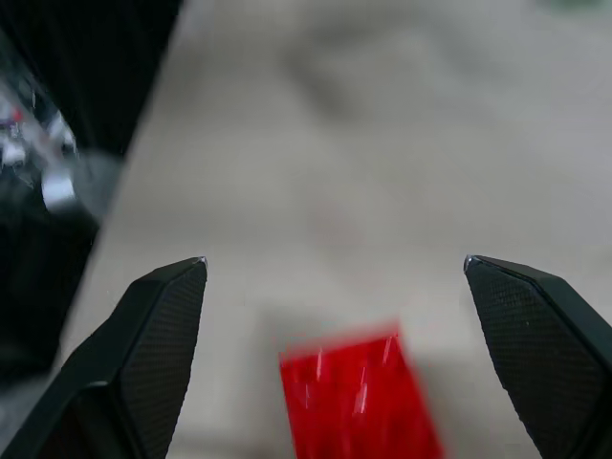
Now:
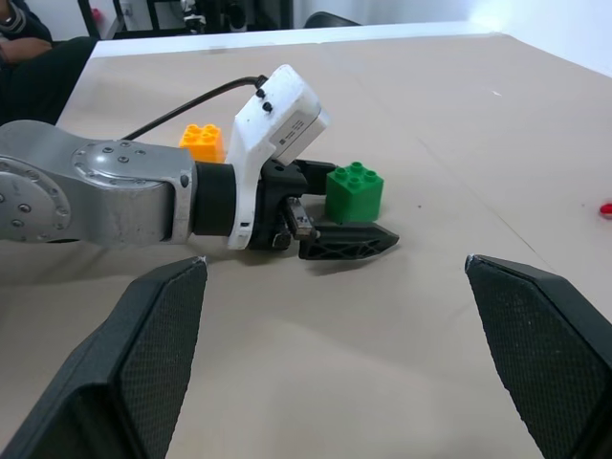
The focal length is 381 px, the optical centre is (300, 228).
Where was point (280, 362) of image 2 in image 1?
[478, 122]
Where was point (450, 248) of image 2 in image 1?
out of view
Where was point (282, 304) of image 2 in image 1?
[475, 76]
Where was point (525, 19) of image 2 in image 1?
out of view
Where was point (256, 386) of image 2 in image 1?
[453, 138]
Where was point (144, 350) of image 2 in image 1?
on the gripper
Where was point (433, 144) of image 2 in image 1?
out of view
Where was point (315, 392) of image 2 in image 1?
[522, 147]
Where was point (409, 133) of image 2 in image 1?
out of view
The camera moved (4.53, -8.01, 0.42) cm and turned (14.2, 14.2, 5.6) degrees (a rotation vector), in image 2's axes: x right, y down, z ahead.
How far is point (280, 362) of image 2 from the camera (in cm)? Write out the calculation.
In image 1: (478, 122)
Lens distortion: small
With the camera's turn undone = (478, 122) rotated by (-14.2, -14.2, -5.6) degrees = (363, 213)
Shift in y = 213 - 362 = -149 px
Pixels from centre = 213 - 228 = -15 px
Depth = (focal length * move down - pixels from centre * move ahead) / shift = (381 * (-8.01) - (-15) * 0.42) / (-149) = (-3051.81 - (-6.3)) / (-149) = -3045.51 / (-149) = 20.4 cm
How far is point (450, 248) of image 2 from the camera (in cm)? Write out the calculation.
In image 1: out of view, so can't triangulate
Estimated depth ~ 27.1 cm
